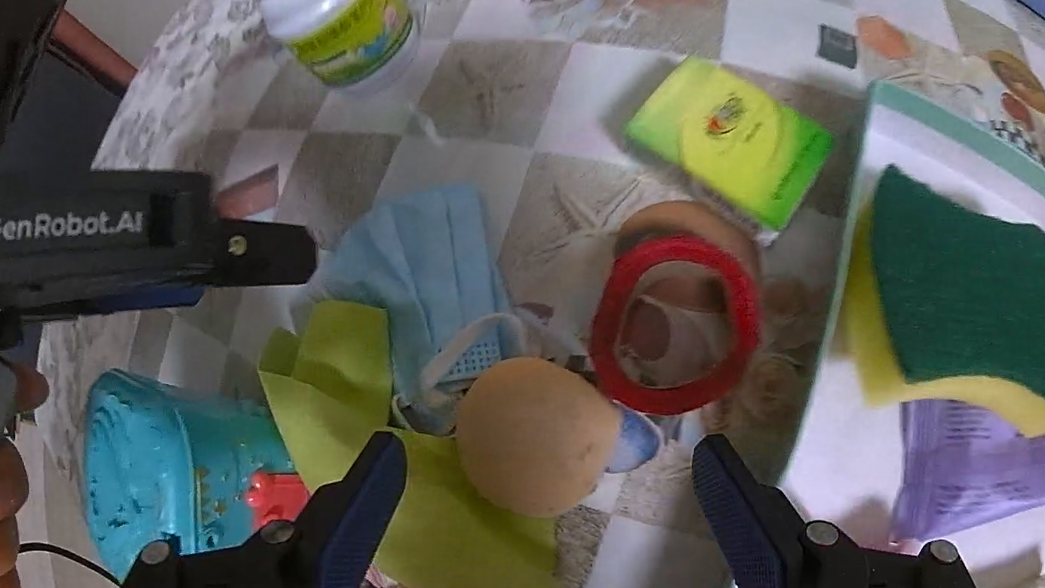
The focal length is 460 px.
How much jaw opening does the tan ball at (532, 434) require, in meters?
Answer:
0.049 m.
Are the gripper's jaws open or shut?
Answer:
Open
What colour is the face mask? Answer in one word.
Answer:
Blue
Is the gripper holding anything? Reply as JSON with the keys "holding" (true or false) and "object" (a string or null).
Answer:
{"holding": false, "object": null}
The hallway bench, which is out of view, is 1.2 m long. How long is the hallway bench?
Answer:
The hallway bench is 1.2 m long.
